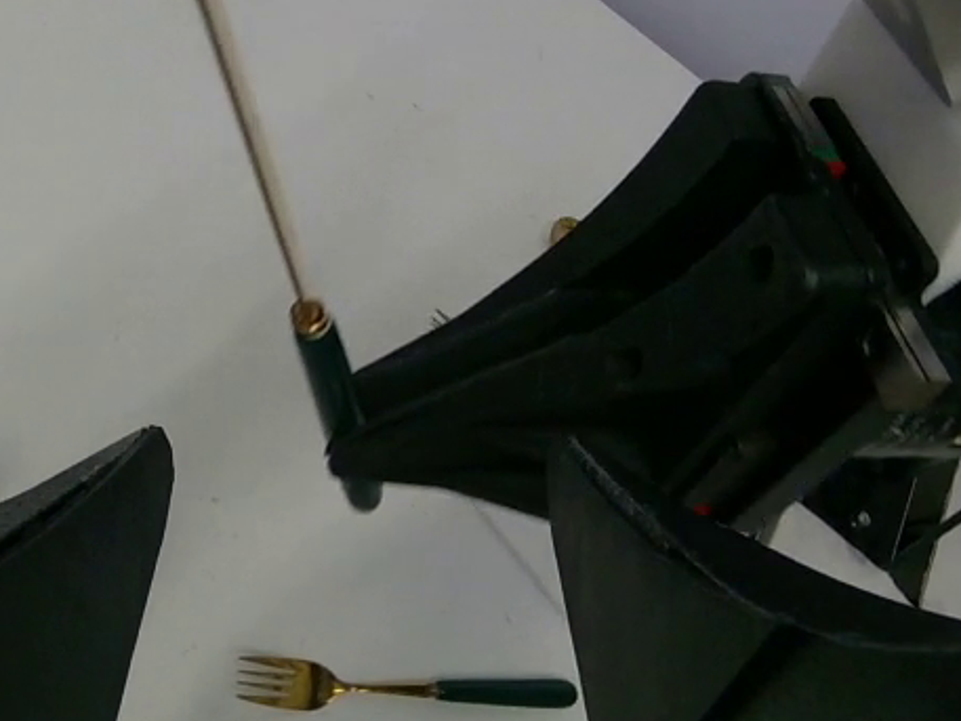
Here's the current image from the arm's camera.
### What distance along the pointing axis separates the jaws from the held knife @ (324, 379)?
0.034 metres

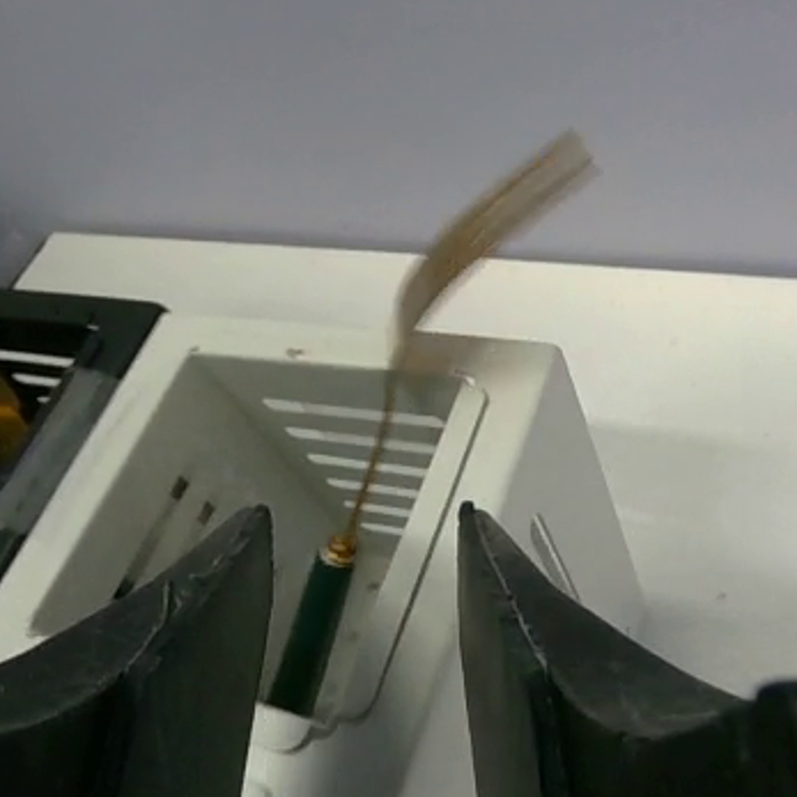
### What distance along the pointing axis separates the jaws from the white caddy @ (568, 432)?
0.036 metres

